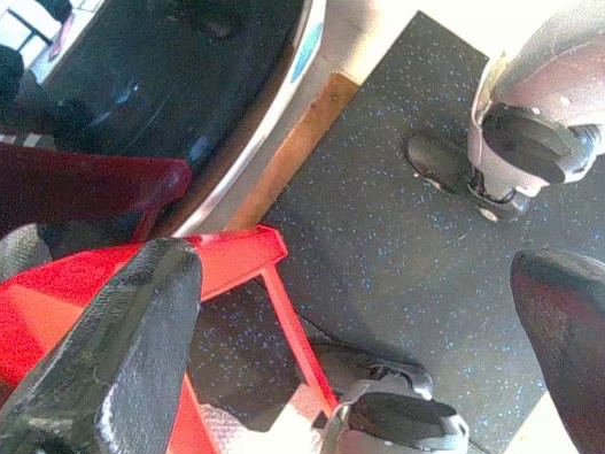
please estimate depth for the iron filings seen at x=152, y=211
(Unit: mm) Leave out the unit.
Not in this picture

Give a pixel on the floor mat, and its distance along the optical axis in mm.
x=426, y=209, 676 mm

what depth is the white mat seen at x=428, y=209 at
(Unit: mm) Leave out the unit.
Not visible

